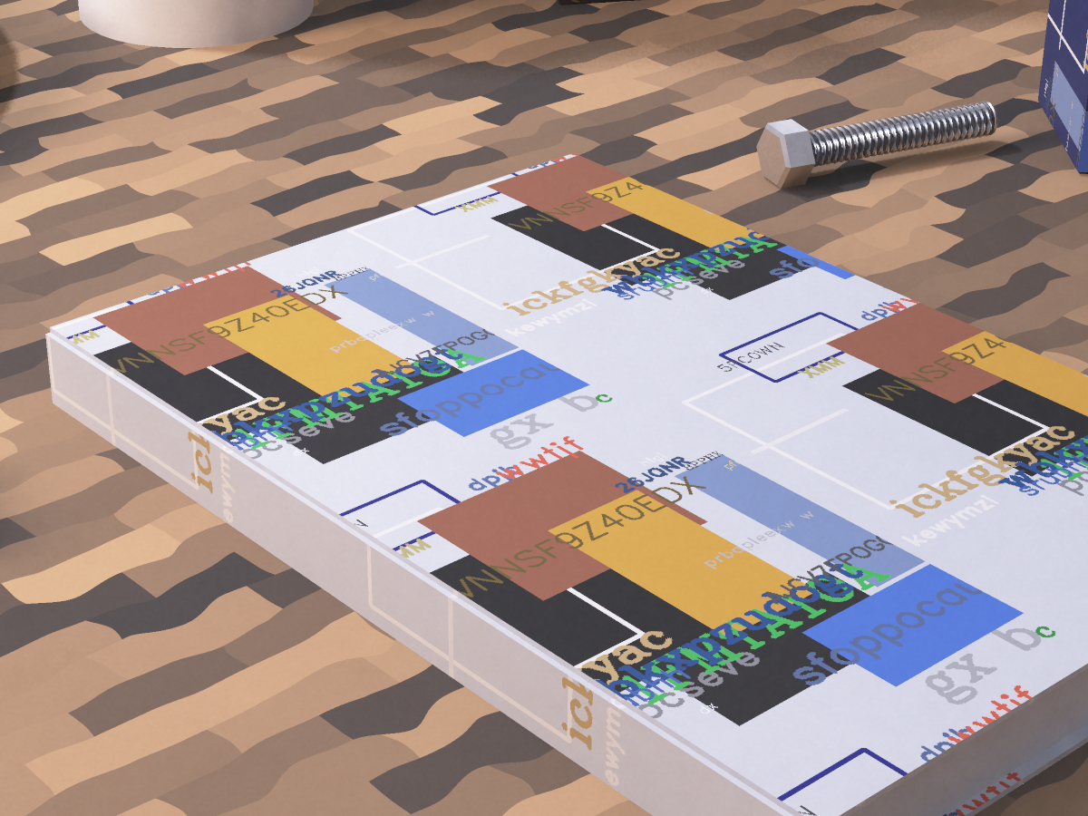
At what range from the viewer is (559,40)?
0.584 m

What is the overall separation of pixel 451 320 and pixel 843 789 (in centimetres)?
14.3

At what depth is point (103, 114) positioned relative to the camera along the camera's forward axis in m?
0.537

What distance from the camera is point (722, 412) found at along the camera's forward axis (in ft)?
1.256

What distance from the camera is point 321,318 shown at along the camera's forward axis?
0.412 metres

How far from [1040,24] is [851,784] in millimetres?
346

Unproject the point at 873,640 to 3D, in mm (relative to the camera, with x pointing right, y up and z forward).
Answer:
(46, -32, 325)

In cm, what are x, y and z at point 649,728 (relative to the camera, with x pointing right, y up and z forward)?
(1.4, -4.2, 30.8)

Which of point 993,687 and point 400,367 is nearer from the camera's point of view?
point 993,687

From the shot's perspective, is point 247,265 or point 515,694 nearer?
point 515,694

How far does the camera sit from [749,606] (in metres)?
0.332

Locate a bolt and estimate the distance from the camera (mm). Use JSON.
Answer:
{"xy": [809, 150], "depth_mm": 498}

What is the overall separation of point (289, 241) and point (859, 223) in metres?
0.118

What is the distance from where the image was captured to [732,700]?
312mm

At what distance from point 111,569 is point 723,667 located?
0.104 m

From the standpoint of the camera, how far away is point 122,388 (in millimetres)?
392

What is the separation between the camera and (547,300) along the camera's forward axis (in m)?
0.419

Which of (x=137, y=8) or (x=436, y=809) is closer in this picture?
(x=436, y=809)
